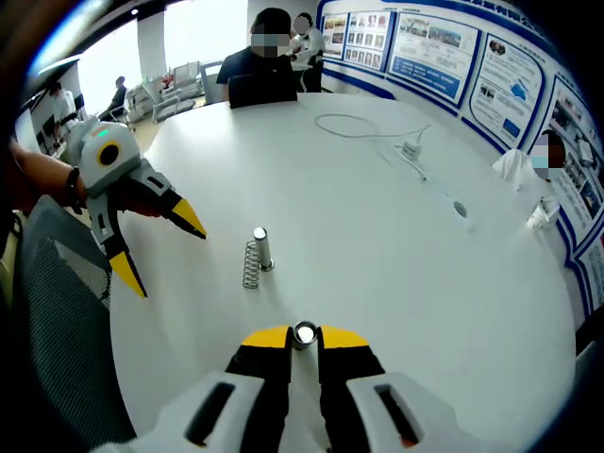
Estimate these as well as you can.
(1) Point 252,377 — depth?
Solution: Roughly 0.052 meters.
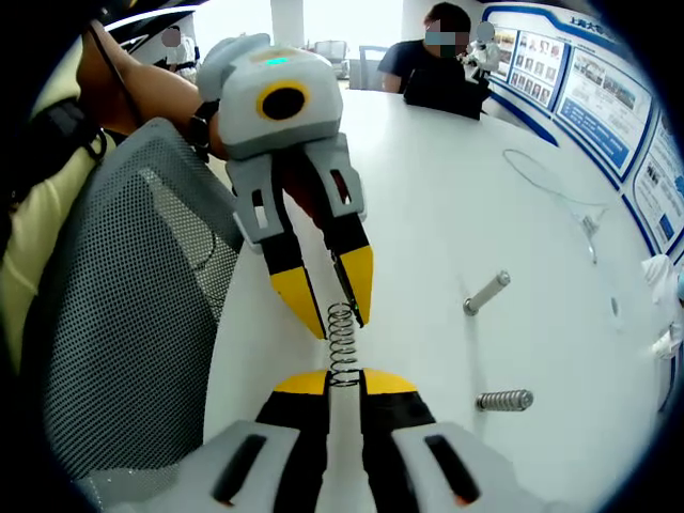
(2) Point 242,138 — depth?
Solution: Roughly 0.104 meters.
